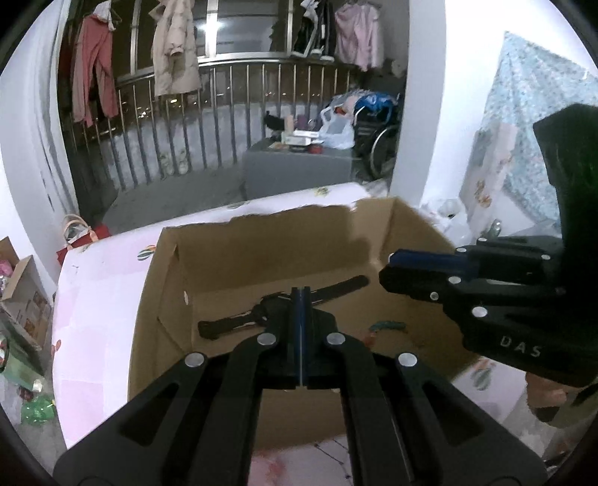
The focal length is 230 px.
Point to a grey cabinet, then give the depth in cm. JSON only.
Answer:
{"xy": [299, 172], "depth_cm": 107.9}

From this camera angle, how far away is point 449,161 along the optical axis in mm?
1098

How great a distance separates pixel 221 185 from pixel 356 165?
3.497 ft

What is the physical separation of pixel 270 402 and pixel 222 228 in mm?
184

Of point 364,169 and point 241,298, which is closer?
point 241,298

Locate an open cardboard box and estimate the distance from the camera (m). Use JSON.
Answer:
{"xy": [164, 299], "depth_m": 0.183}

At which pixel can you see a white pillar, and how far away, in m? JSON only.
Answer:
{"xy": [418, 93], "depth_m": 0.965}

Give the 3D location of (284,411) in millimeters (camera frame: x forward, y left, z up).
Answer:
(169, 15, -161)

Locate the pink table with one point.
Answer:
(97, 299)

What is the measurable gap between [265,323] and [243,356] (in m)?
0.185

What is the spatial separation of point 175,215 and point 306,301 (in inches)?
60.20

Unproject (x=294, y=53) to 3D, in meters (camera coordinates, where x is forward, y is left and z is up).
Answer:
(1.528, 0.053, 1.617)

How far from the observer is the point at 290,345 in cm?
7.8

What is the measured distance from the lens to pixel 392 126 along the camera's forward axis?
1.393 meters

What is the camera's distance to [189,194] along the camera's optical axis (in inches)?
62.77

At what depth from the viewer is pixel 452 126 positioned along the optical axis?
3.158ft

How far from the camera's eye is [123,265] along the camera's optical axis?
31.7 cm

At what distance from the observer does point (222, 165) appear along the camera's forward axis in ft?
6.743

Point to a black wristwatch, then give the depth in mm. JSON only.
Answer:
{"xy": [336, 286], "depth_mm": 295}

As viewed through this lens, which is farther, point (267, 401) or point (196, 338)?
point (196, 338)

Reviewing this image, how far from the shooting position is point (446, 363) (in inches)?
7.07

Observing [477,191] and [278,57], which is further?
[278,57]
